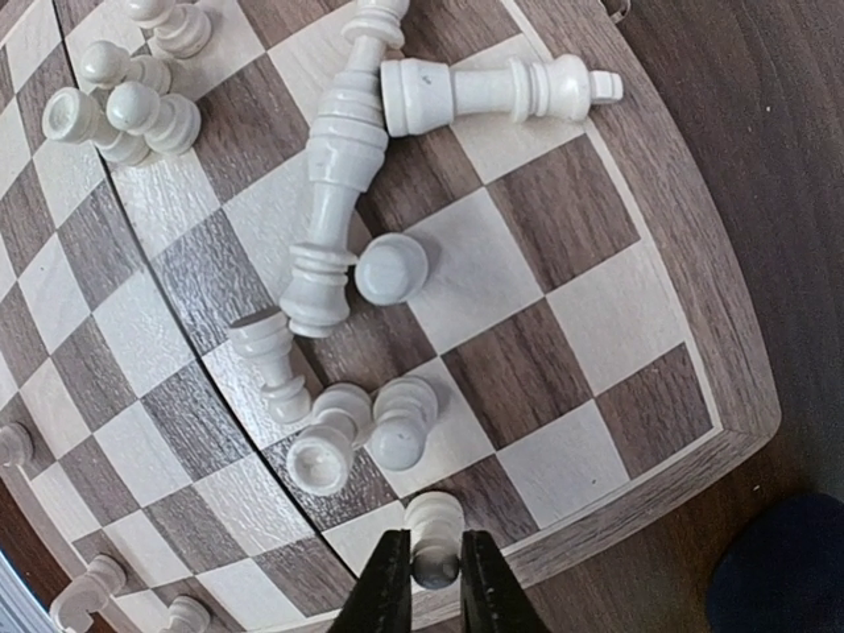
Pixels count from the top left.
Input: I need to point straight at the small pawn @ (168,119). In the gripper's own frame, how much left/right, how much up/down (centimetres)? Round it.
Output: 7 centimetres left, 9 centimetres up
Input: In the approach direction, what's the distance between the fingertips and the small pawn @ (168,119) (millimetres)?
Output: 39 millimetres
